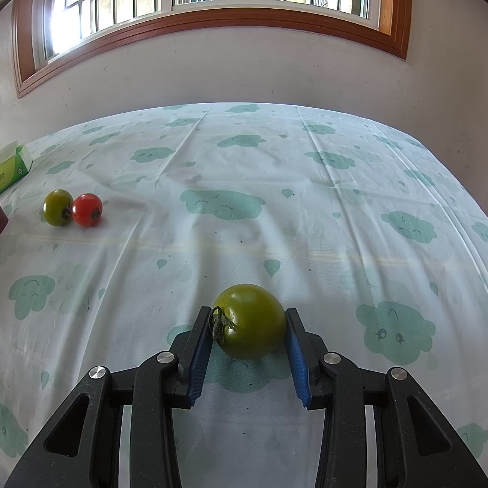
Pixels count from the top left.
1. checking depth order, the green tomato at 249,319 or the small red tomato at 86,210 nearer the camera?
the green tomato
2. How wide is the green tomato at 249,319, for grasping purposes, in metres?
around 0.033 m
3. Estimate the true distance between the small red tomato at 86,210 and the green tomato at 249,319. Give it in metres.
around 0.169 m
